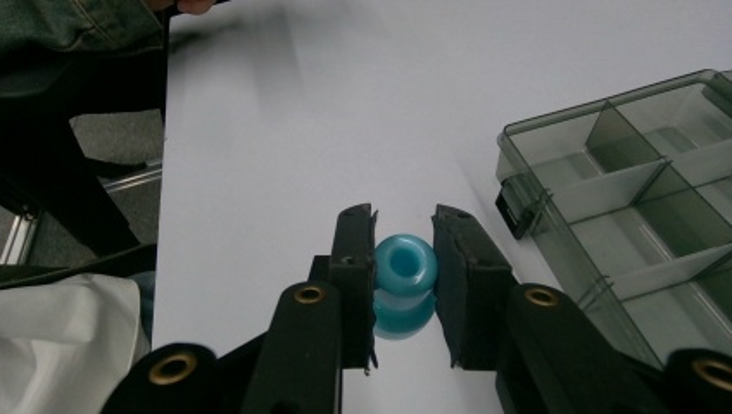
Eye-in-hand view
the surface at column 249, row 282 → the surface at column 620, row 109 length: 25 centimeters
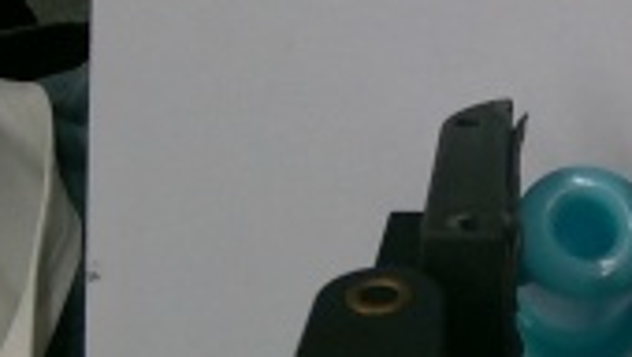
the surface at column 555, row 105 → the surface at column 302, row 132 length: 5 centimeters
